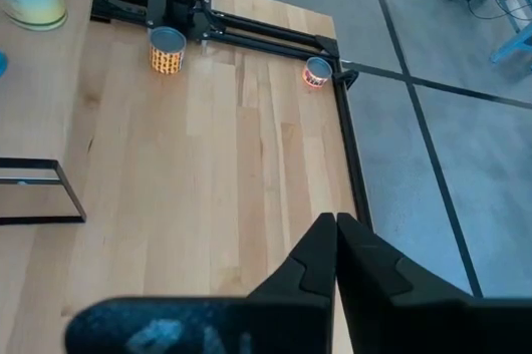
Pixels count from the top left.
The estimated width of the can @ (168,39) is 61 millimeters.
The can @ (168,39) has a depth from the camera of 603 millimeters.
